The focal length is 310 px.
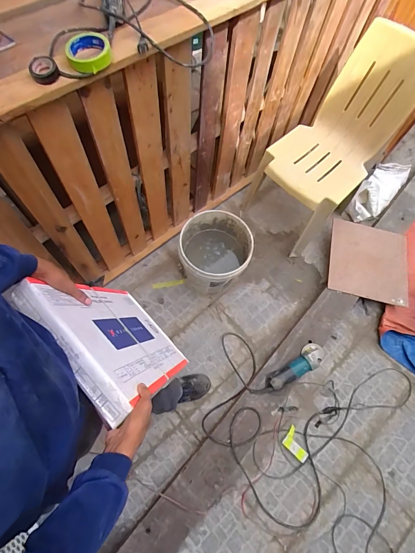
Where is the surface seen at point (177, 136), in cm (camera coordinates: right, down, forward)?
(-10.4, -48.7, 109.1)

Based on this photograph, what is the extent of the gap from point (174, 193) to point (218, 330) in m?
0.649

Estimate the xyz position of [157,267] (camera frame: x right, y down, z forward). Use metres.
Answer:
(-0.254, -0.046, 1.596)

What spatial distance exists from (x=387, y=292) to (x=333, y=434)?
0.691 metres

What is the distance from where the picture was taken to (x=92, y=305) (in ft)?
2.293

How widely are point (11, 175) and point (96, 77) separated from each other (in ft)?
1.065

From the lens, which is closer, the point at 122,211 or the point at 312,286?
the point at 122,211

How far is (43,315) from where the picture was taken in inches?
21.46

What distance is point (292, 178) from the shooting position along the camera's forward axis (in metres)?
1.332

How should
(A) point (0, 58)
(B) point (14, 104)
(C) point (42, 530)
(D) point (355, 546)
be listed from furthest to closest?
(D) point (355, 546) > (A) point (0, 58) > (B) point (14, 104) > (C) point (42, 530)

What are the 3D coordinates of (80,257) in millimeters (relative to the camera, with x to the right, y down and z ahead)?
(-510, -75, 1255)

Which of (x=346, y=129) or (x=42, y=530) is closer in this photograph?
(x=42, y=530)

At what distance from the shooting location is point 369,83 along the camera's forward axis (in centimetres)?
123.4

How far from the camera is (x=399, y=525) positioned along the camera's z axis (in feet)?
4.058

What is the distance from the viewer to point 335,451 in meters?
1.320

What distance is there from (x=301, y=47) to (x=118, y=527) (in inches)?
76.56

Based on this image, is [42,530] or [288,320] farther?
[288,320]

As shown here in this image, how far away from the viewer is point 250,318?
1.528 meters

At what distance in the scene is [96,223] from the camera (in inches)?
45.46

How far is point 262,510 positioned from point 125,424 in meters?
1.043

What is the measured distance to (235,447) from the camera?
1191mm

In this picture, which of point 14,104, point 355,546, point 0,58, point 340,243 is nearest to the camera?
point 14,104

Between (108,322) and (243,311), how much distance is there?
0.931m
